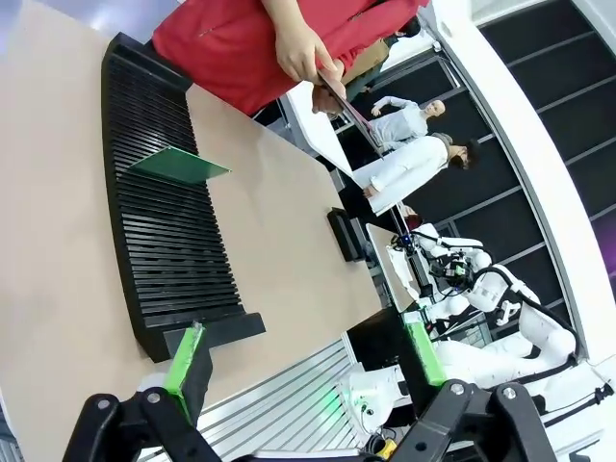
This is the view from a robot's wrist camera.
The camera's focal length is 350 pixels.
Please report the distance between the lens and pixel [583, 290]. Roughly 3.7 m from the viewpoint.
Which is closer: pixel [297, 115], pixel [449, 424]? Pixel [449, 424] is closest.
Which one is more in the foreground, pixel [507, 19] or pixel [392, 127]? Pixel [392, 127], I think.
How far away does pixel [43, 367] sit from the point where this was shot? Its depth is about 0.2 m.
Tell me how far it is between pixel [449, 424] and pixel [392, 127]. ~3.5 m
